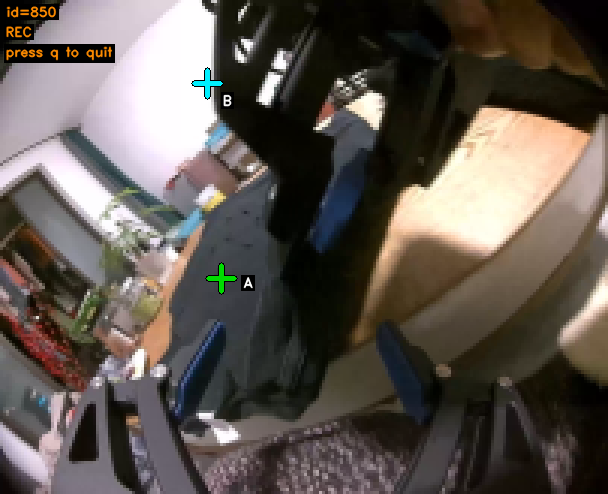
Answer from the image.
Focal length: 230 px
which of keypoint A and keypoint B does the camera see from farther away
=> keypoint B
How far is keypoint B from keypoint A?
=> 124.1 inches
